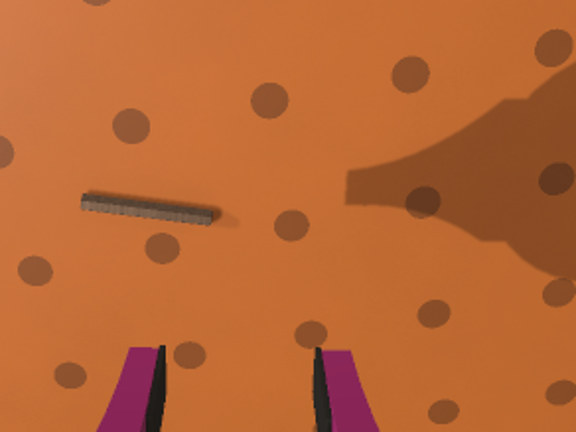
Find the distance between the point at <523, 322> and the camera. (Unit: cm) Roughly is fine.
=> 23 cm.
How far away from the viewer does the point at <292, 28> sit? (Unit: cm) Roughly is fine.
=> 19 cm.
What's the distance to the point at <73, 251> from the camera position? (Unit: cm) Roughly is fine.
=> 21 cm.
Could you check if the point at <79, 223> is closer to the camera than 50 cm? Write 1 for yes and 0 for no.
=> 1
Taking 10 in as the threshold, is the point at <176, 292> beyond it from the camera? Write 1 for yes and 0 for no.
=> 0
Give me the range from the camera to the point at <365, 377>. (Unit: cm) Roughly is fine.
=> 24 cm.
